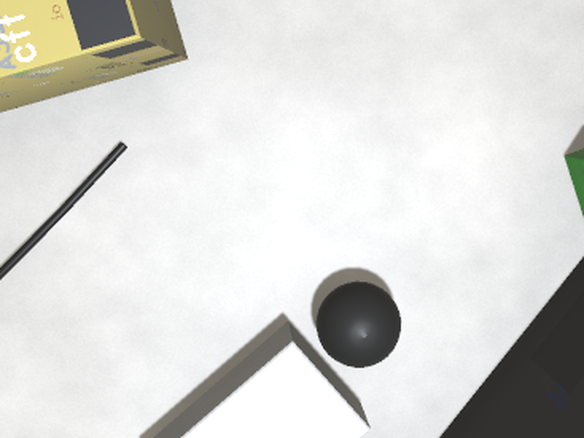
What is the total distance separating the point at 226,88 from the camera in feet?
1.404

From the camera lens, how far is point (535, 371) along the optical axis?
41.5 centimetres

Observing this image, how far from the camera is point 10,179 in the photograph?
16.86 inches

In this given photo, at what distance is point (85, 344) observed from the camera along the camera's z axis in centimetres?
44.1

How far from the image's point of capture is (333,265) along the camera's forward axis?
1.450ft

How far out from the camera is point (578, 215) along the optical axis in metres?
0.445

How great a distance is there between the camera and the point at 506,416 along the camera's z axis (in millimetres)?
411

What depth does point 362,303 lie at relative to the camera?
1.351 feet

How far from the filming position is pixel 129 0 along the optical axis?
212 mm
